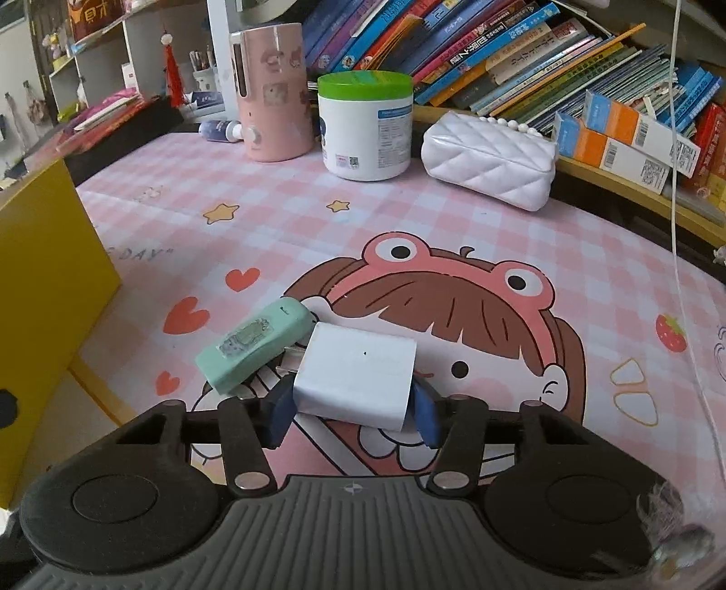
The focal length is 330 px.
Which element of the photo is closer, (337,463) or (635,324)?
(337,463)

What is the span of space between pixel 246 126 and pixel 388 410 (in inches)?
13.90

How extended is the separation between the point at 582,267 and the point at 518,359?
120mm

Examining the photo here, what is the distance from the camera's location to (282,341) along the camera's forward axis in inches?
6.90

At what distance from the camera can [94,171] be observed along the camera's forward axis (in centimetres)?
43.7

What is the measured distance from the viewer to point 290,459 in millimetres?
146

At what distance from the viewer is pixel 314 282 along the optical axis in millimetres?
226

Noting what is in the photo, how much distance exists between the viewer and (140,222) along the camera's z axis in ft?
0.984

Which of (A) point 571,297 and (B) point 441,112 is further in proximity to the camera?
(B) point 441,112

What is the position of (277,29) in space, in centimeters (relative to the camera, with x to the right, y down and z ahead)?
(-7.6, -27.8, 25.9)

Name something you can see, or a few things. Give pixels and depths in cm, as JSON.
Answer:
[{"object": "bench", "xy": [454, 236], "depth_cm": 25.5}, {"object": "mint-green USB stick", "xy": [254, 347], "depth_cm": 16.6}]

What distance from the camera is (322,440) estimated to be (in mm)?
152

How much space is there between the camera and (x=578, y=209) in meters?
0.288

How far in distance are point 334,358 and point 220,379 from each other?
62 millimetres

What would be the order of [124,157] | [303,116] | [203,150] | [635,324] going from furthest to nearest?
[124,157] > [203,150] > [303,116] > [635,324]

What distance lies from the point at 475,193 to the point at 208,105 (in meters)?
0.589

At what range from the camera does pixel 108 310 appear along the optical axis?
0.706 feet

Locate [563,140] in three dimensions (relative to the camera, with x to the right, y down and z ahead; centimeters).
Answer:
(22.9, -17.3, 28.3)
